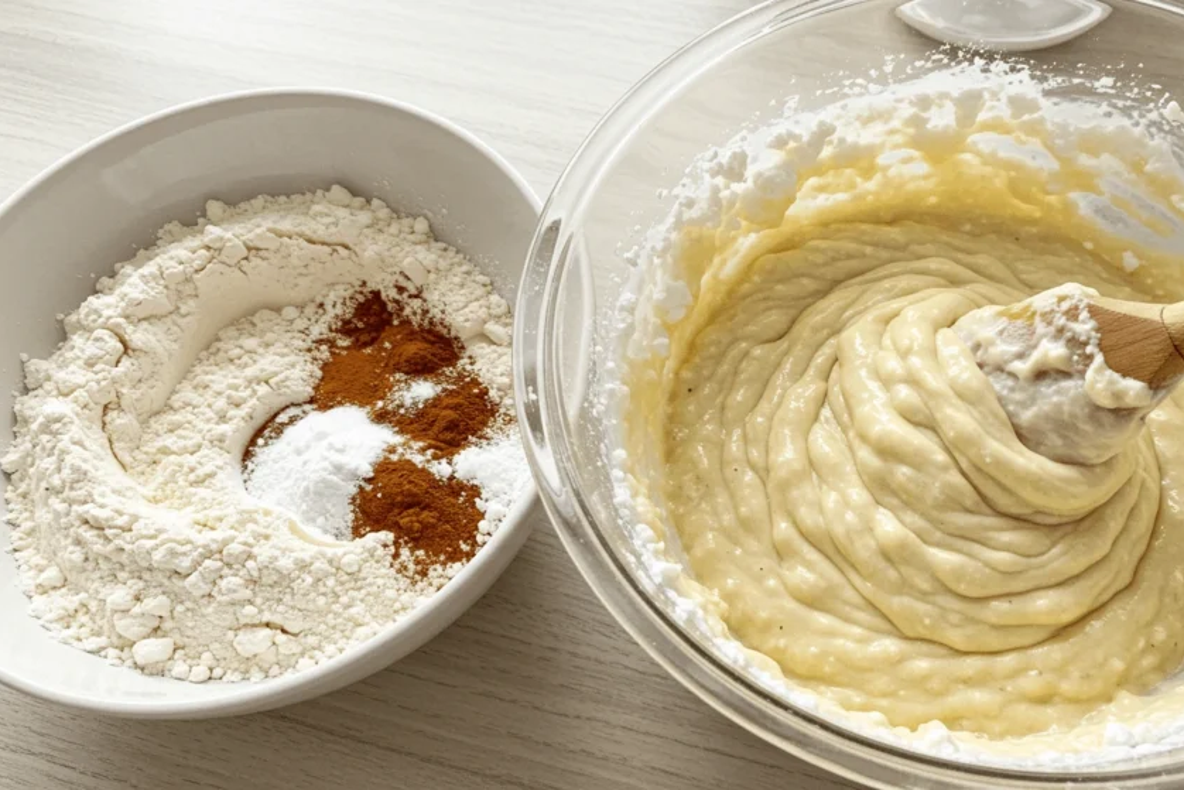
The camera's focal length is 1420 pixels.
Operator: What distance separates the white baking powder at 318,468 from the spice powder pile at 418,426? Use a full sentence.
Robot: The 3D distance between the white baking powder at 318,468 and the spice powder pile at 418,426 comes to 3.0 centimetres.
Operator: how far away is the surface at 438,383 from the camera in this shot
Use a full sentence.
Robot: From the viewpoint of this photo, the surface at 438,383 is 41.3 centimetres away.
Operator: Work out how far the white baking powder at 318,468 is from the camera's viewpoint. Use a full sentence.
Robot: In this image, the depth of the white baking powder at 318,468 is roughly 39.6 centimetres.
Operator: Does the gap between the lens and the spice powder pile exceed 100 centimetres? Yes or no?
Robot: No
Operator: how far away is the wooden spoon head from the camera in this shot
Use a full sentence.
Robot: Seen from the camera, the wooden spoon head lies at a depth of 35.8 centimetres.
